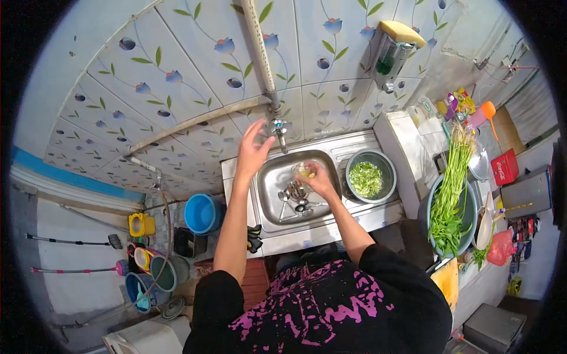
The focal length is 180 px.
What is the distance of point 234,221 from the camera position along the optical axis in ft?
1.308

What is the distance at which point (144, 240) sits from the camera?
155.7cm

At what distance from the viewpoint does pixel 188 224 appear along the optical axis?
4.098 feet

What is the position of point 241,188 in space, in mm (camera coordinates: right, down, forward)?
(-111, 10, 421)

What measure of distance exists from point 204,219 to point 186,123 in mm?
937

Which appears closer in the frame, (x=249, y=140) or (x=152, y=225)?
(x=249, y=140)

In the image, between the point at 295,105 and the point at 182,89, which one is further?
the point at 295,105

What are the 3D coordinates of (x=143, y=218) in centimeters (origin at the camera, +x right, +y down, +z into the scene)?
(-145.8, 34.9, 137.4)

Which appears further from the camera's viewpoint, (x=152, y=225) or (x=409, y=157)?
(x=152, y=225)

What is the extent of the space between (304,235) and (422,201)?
0.533 m

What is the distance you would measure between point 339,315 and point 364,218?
0.610 m

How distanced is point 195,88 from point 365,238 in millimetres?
595

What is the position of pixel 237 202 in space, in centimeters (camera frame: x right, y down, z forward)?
(-11.9, 4.3, 41.1)

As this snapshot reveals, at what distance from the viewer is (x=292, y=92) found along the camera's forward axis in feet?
1.674

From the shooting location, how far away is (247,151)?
0.433 m

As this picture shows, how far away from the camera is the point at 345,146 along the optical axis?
0.868 meters

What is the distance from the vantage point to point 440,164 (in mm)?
837

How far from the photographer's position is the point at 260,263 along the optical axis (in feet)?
2.705

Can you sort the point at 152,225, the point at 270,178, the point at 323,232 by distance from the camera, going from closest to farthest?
the point at 323,232, the point at 270,178, the point at 152,225

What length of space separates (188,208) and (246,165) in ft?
3.588

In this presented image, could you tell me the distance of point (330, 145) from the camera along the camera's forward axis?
878 millimetres

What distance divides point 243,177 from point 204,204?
1001 mm

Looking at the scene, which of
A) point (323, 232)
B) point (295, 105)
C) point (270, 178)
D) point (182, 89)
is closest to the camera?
point (182, 89)
